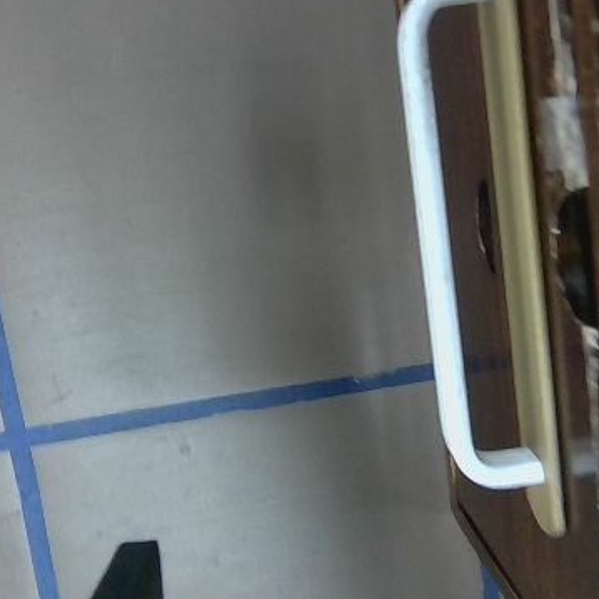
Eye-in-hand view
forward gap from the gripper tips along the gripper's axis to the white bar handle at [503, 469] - 10 centimeters
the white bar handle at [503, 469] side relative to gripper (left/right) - right
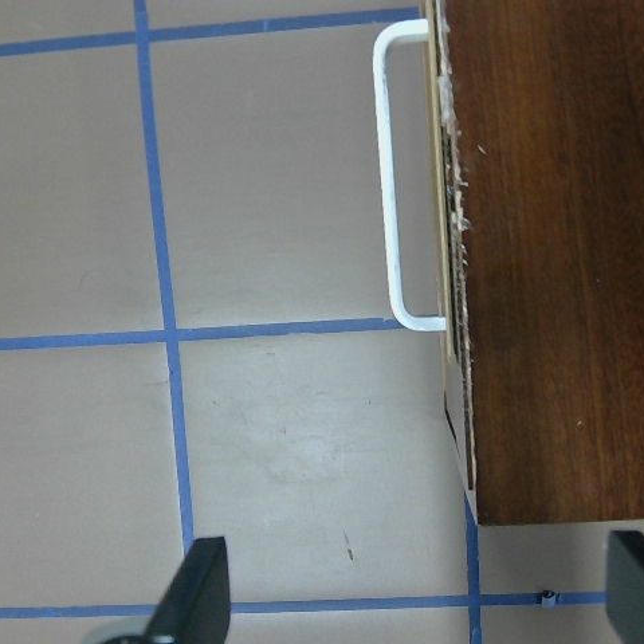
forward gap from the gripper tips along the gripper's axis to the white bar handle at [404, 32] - 20 centimeters
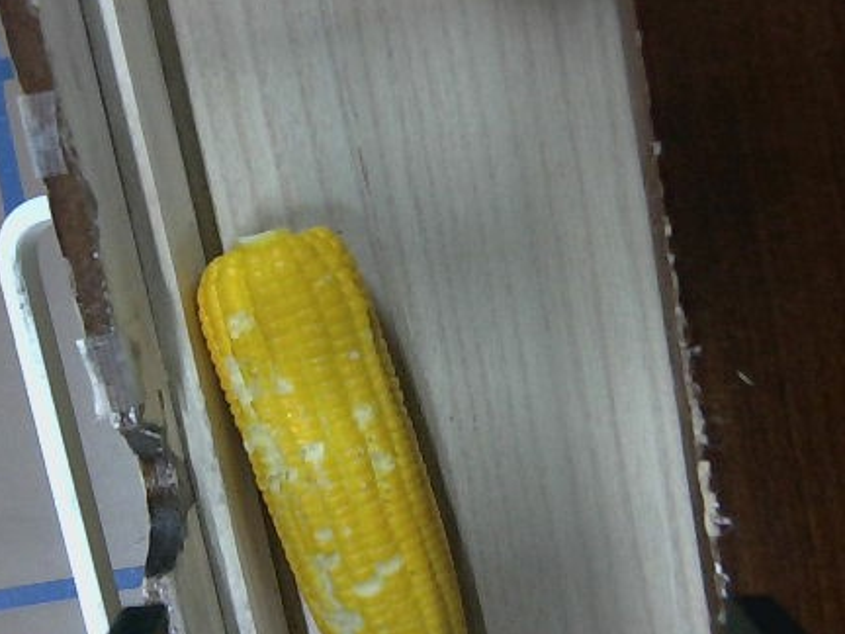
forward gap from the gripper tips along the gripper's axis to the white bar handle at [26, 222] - 11 centimeters
